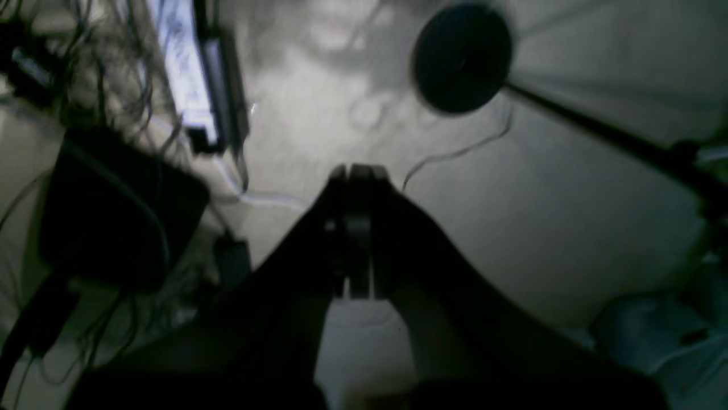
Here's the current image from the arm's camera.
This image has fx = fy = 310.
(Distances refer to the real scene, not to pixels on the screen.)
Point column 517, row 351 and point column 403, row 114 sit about 27.2 cm from each other.
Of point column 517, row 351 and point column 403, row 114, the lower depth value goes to point column 517, row 351.
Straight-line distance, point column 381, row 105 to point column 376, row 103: 0.5 cm.
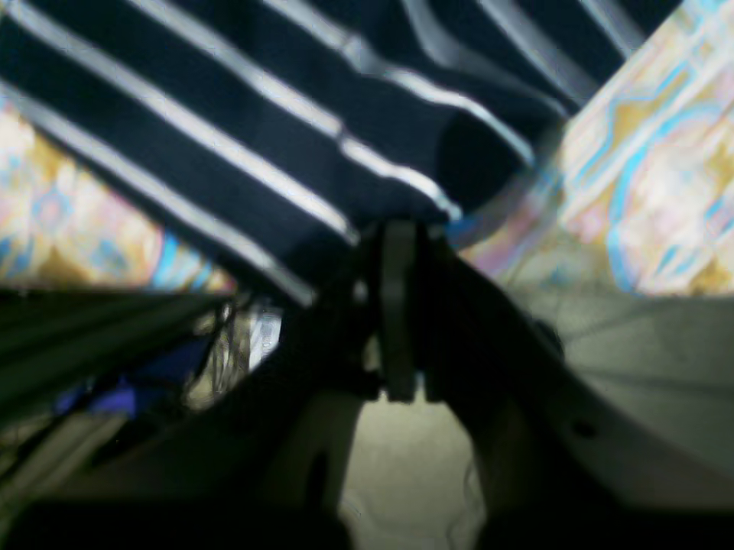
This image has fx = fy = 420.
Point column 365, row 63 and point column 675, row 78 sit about 11.4 cm from each other.
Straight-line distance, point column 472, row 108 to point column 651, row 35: 7.1 cm.
